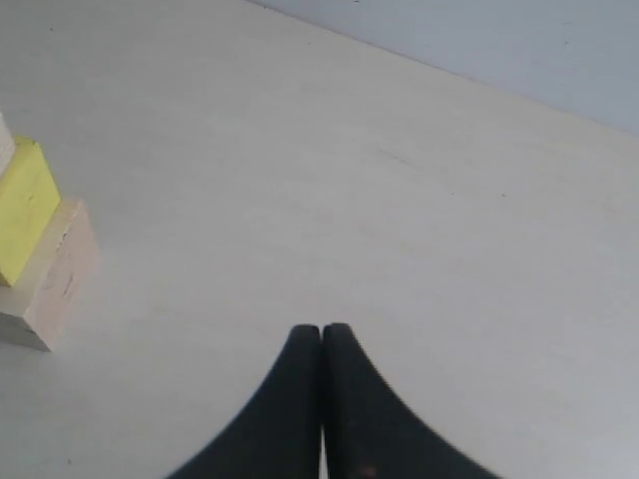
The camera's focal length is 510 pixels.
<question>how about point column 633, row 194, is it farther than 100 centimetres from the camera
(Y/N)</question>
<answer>N</answer>
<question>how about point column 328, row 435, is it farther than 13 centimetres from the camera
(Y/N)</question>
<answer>N</answer>
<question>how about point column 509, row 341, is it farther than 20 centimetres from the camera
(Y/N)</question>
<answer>Y</answer>
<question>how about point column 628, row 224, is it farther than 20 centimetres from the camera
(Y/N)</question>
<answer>Y</answer>
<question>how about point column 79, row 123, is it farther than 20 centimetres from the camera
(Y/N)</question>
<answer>Y</answer>
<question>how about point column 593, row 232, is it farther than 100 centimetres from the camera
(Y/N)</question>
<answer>N</answer>
